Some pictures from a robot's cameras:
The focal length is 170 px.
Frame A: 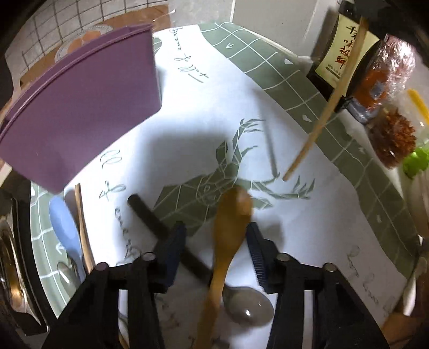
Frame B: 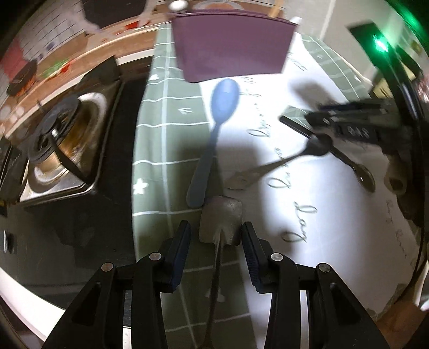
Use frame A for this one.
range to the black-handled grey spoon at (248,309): 4 inches
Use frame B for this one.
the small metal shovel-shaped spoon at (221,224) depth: 5 inches
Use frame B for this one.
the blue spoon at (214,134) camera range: 7 inches
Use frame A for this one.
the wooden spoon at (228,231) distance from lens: 5 inches
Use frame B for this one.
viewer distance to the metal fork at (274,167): 6 inches
